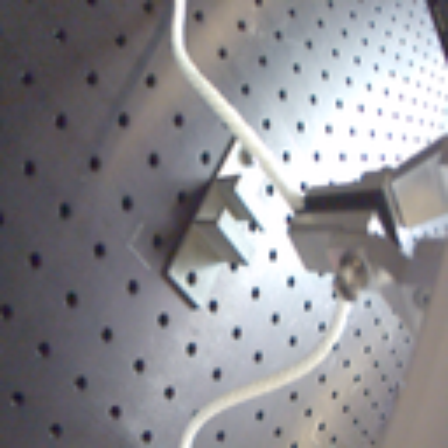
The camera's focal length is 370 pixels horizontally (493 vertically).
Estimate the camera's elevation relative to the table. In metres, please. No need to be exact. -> The lens's height over the table is 0.19m.
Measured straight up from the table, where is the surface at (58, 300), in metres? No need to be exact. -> Relative to the table, the height of the surface at (58, 300) is 0.00m.
